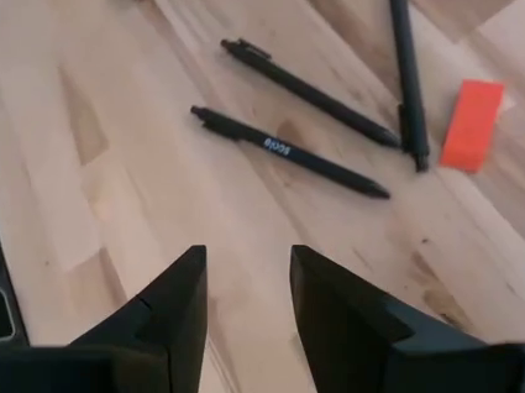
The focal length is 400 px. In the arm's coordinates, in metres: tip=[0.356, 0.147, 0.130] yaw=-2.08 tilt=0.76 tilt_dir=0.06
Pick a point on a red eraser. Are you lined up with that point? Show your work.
Red eraser: at (470, 125)
Spot straight below the gripper: (344, 277)
Offset right in the image ≈ 0.070 m
Offset up in the image ≈ 0.075 m
Image right, in the arm's axes = (cos(yaw), sin(yaw)) = (cos(-2.08), sin(-2.08)) = (-0.487, -0.873)
Image up, in the arm's axes = (-sin(yaw), cos(yaw)) = (0.873, -0.487)
Move = offset right × image right + offset up × image up = 0.070 × (-0.487, -0.873) + 0.075 × (0.873, -0.487) = (0.031, -0.098) m
Target = tip + move = (0.356, 0.147) + (0.031, -0.098) = (0.387, 0.049) m
Length of the move = √(0.031² + (-0.098)²) = 0.103 m
Lined up (within 0.02 m)? 0.103 ≥ 0.02, so no
